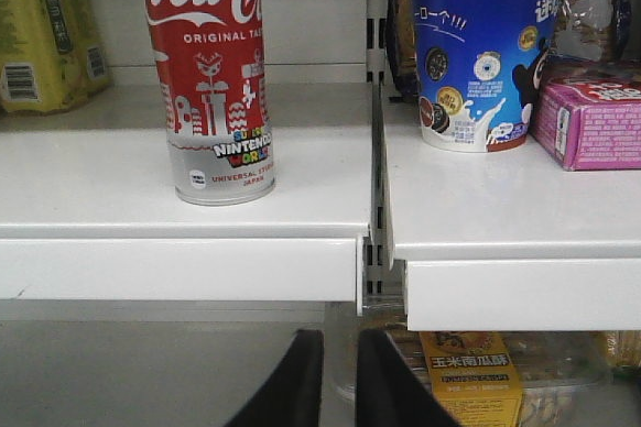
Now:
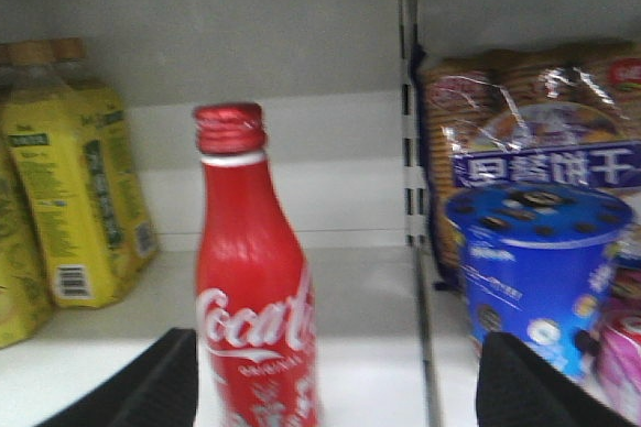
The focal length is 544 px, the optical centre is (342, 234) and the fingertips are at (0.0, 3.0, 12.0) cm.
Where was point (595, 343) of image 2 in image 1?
[534, 90]
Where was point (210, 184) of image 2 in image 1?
out of view
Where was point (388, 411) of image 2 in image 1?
[336, 159]
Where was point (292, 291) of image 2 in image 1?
out of view
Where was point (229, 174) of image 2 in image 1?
out of view
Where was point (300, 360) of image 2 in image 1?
[244, 37]
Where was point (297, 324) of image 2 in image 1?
out of view
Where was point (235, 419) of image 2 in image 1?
[179, 103]
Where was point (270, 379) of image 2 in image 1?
[214, 50]
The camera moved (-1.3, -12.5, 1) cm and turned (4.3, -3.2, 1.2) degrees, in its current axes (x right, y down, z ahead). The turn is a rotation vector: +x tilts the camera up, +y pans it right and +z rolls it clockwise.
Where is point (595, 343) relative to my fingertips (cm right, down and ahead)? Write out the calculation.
Same point in image 1: (534, 90)
Lens distortion: small
Without the rotation = (534, 90) rotated by (-4.3, 3.2, -1.2) degrees = (563, 126)
Disparity in y = 126 - 343 = -217 px
Pixels from centre = 126 - 234 = -108 px
Depth = (focal length × move down - pixels from centre × move ahead) / disparity = (544 × (-12.5) - (-108) × 1) / (-217) = (-6800 - (-108)) / (-217) = -6692 / (-217) = 30.8 cm
Right of the camera = (x - centre x) × depth / focal length = (595 - 342) × 30.8 / 544 = 14.3 cm
Down from the camera = (y - centre y) × depth / focal length = (343 - 234) × 30.8 / 544 = 6.2 cm
From the fingertips = (right, down, depth) - fingertips = (14.3, 6.2, 30.8) - (0.0, 3.0, 12.0) = (14.3, 3.2, 18.8) cm
If I closed now, would that point be between the fingertips? no
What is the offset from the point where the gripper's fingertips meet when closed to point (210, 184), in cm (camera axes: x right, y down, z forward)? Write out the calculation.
Same point in image 1: out of view, so can't triangulate
Depth ≈ 22.2 cm
Right of the camera = (x - centre x) × depth / focal length = (210 - 342) × 22.2 / 544 = -5.4 cm
Down from the camera = (y - centre y) × depth / focal length = (184 - 234) × 22.2 / 544 = -2.0 cm
From the fingertips = (right, down, depth) - fingertips = (-5.4, -2.0, 22.2) - (0.0, 3.0, 12.0) = (-5.4, -5.0, 10.2) cm
If I closed now, would that point be between the fingertips? no
